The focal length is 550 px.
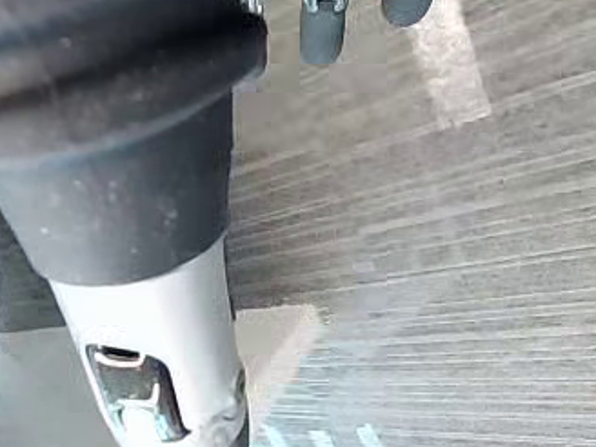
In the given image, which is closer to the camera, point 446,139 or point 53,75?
point 53,75

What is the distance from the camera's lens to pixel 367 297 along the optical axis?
818 mm

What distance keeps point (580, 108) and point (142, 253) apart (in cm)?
64.1

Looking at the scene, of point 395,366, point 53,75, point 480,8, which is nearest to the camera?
point 53,75

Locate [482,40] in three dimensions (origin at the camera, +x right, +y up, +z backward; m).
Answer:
(0.184, 0.186, -0.619)

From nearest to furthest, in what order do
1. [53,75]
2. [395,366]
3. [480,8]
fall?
[53,75]
[480,8]
[395,366]

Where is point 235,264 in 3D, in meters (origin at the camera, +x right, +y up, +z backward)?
(-0.101, -0.066, -0.884)

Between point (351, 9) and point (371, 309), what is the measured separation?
406 millimetres

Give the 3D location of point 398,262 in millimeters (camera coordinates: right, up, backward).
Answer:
(133, -53, -774)

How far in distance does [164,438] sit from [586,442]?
2.865 ft

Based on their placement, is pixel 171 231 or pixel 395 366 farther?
pixel 395 366

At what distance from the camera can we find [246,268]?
87.7cm

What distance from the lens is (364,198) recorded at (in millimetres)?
748

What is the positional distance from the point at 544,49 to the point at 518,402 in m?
0.467

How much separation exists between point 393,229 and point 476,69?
8.56 inches

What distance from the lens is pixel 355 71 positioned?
67.8 centimetres

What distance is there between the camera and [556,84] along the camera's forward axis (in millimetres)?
615

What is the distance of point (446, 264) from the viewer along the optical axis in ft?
2.466

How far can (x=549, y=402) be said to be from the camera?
790 mm

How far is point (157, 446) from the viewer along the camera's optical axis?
71mm

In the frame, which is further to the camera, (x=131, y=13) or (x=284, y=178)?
(x=284, y=178)

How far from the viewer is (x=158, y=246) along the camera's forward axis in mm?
59
